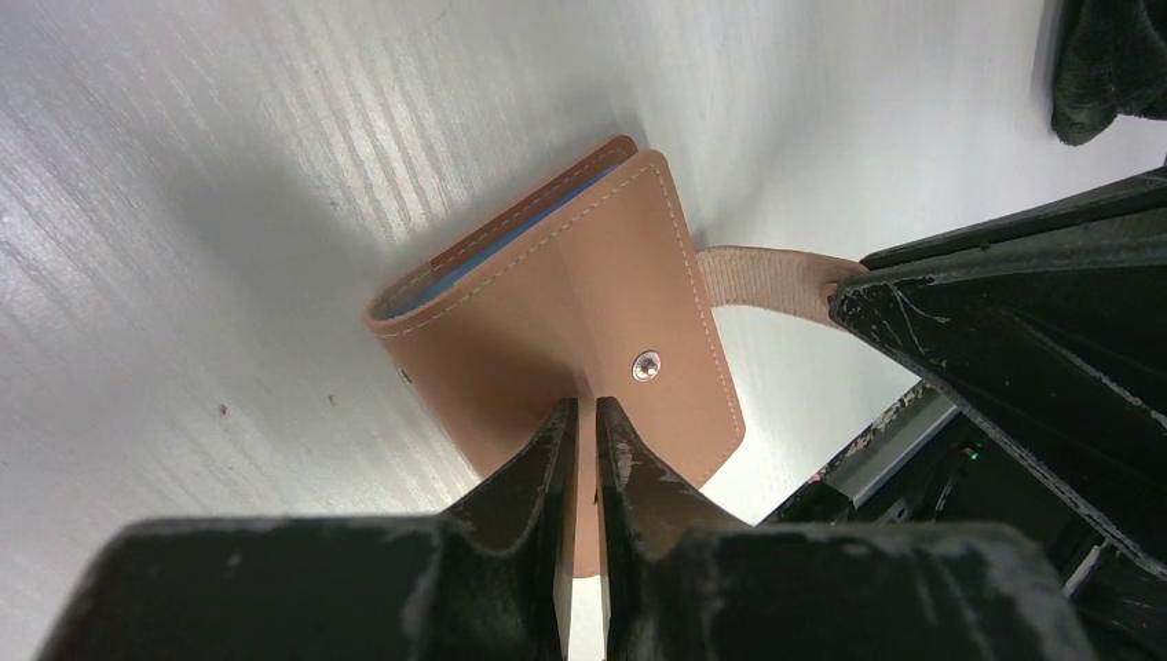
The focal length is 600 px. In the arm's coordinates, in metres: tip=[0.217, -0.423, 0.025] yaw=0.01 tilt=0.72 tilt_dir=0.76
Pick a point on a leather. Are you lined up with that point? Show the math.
Leather: pixel (585, 296)
Going straight down, the gripper lands at: (550, 377)
Error right in the image ≈ 0.000 m
Error up in the image ≈ 0.029 m
Image right, in the arm's axes = (cos(yaw), sin(yaw)) = (cos(0.01), sin(0.01)) = (1.000, 0.010)
Image up, in the arm's axes = (-sin(yaw), cos(yaw)) = (-0.010, 1.000)
Move = error right × image right + error up × image up = 0.000 × (1.000, 0.010) + 0.029 × (-0.010, 1.000) = (0.000, 0.029) m
New position = tip + move = (0.217, -0.423) + (0.000, 0.029) = (0.217, -0.394) m
Distance to move = √(0.000² + 0.029²) = 0.029 m
Lined up (within 0.02 m)? 0.029 ≥ 0.02, so no
